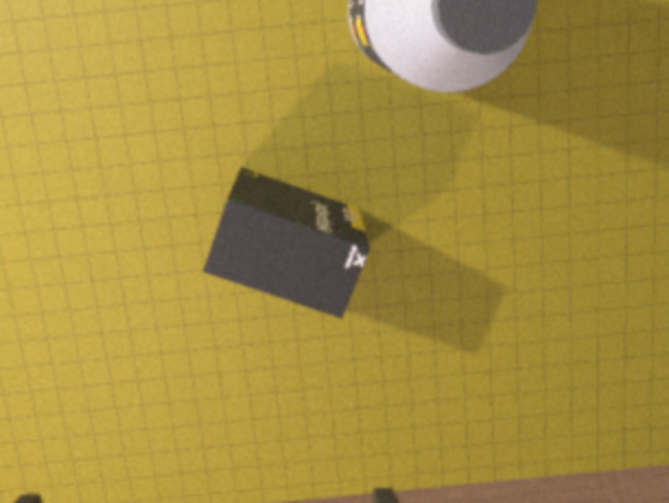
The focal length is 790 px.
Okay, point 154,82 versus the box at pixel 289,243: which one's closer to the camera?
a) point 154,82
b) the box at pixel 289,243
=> b)
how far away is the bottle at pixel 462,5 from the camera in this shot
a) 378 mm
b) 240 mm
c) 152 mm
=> b)
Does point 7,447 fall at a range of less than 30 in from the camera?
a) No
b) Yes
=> b)
